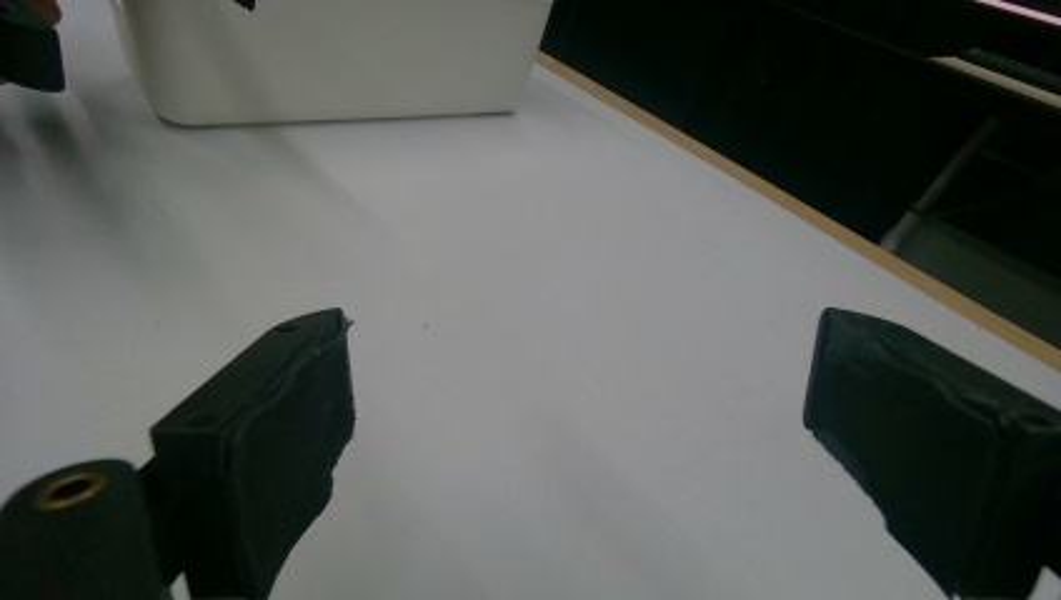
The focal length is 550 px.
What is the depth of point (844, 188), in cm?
159.7
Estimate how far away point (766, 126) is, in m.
1.560
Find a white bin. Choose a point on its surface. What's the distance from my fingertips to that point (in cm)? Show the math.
Where the fingertips would meet: at (572, 331), depth: about 11.2 cm
White bin: at (339, 58), depth: about 33.3 cm
Forward = object depth - fingertip depth = 33.3 - 11.2 = 22.1 cm
Right of the fingertips: about -12.6 cm
Down from the fingertips: about -15.5 cm
Distance = sqrt(forward^2 + right^2 + down^2) = sqrt(22.1^2 + (-12.6)^2 + (-15.5)^2) = 29.8 cm
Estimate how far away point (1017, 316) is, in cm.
141.1
